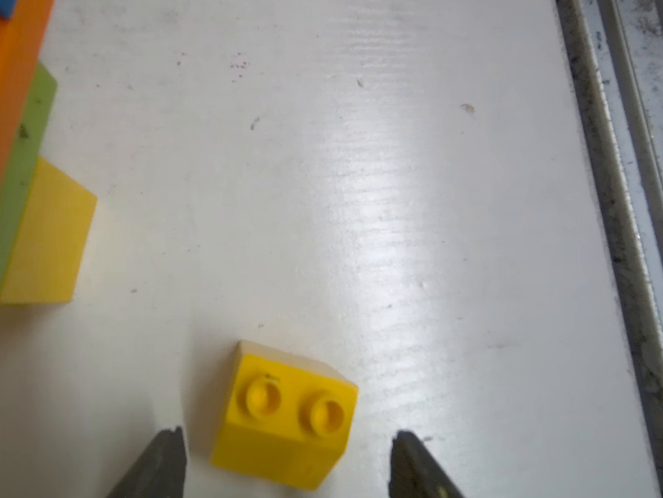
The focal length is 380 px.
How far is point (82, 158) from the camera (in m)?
0.12
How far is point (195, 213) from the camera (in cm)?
12.4
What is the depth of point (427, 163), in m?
0.14
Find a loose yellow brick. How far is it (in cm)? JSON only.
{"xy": [283, 415], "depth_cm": 9.3}
